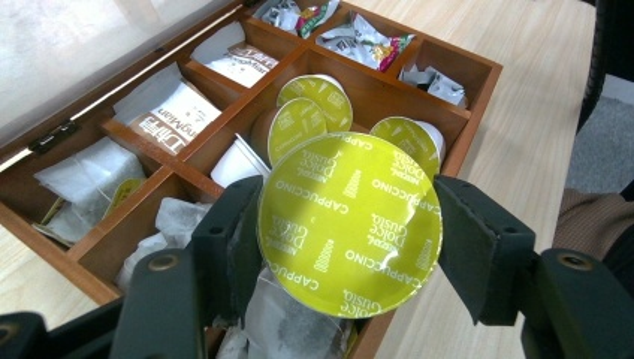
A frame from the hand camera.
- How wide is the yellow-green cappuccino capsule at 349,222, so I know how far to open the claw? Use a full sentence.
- The estimated width of the yellow-green cappuccino capsule at 349,222 is 1.8 inches.
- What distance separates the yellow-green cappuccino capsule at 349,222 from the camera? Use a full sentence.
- In this image, the depth of the yellow-green cappuccino capsule at 349,222 is roughly 3.2 inches.
